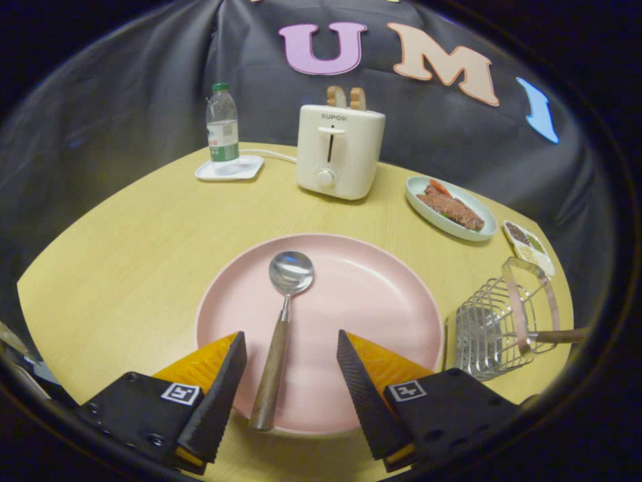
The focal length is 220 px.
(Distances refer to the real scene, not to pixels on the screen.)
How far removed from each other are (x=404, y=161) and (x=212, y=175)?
537 mm

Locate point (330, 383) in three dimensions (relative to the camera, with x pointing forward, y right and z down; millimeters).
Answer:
(134, 11, 123)

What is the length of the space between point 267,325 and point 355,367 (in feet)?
0.31

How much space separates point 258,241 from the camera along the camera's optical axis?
255 millimetres

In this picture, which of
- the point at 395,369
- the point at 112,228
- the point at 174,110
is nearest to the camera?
the point at 395,369

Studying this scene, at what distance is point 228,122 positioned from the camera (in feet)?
1.06

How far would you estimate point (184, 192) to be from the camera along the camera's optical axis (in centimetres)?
33.5

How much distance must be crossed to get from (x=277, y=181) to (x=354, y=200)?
0.477 ft

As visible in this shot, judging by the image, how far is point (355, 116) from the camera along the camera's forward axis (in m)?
0.25

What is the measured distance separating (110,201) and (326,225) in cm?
47.2

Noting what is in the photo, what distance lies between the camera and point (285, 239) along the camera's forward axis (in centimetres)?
22.3

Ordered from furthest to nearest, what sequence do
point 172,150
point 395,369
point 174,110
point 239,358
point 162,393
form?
point 172,150 → point 174,110 → point 239,358 → point 395,369 → point 162,393

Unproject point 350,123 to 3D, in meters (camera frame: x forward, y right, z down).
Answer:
(0.256, 0.045, -0.182)

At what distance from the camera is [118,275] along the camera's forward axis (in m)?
0.18

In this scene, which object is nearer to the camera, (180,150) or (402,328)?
(402,328)

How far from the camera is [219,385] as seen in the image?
0.07 meters

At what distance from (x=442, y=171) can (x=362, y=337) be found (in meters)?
0.63

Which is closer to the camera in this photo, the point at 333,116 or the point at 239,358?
the point at 239,358

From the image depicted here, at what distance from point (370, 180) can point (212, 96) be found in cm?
34.0

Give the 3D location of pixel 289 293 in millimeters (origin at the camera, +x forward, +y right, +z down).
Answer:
(192, -28, 54)

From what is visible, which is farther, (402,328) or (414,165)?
(414,165)

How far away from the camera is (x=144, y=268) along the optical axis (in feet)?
0.65

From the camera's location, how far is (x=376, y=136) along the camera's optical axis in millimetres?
283
